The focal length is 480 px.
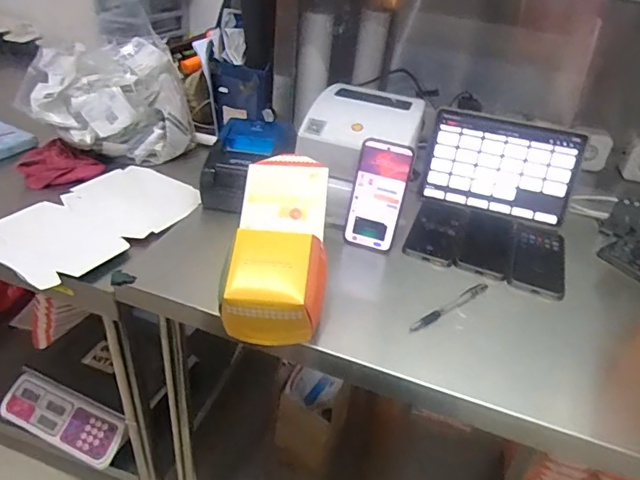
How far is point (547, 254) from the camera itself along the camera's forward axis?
0.760 m

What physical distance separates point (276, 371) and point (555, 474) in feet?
2.245

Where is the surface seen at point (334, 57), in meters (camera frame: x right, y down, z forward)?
(0.032, -0.392, 1.038)

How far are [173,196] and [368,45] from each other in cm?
53.1

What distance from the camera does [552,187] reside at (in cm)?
82.7

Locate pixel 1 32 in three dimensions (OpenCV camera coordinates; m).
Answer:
(-0.857, -0.556, 1.299)

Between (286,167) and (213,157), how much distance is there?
0.191m

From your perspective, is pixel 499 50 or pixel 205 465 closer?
pixel 499 50

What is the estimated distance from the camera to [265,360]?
1288 mm

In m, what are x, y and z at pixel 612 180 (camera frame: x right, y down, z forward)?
(0.656, -0.132, 1.083)

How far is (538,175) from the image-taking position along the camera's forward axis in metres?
0.832

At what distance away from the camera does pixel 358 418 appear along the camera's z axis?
1333mm

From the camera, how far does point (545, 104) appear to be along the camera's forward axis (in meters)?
1.225

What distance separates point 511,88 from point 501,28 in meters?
0.150

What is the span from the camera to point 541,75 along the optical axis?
117.8 cm

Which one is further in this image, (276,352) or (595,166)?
(595,166)

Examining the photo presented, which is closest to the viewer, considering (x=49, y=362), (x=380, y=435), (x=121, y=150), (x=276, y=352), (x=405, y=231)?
(x=276, y=352)

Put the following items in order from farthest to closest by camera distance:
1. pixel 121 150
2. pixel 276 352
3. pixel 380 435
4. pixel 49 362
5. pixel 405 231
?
pixel 380 435, pixel 49 362, pixel 121 150, pixel 405 231, pixel 276 352

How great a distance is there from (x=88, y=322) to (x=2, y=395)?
240mm

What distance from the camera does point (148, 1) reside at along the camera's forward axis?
42.55 inches

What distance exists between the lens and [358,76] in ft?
3.560

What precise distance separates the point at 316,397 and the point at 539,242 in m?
0.601

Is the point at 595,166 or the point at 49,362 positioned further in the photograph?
the point at 49,362
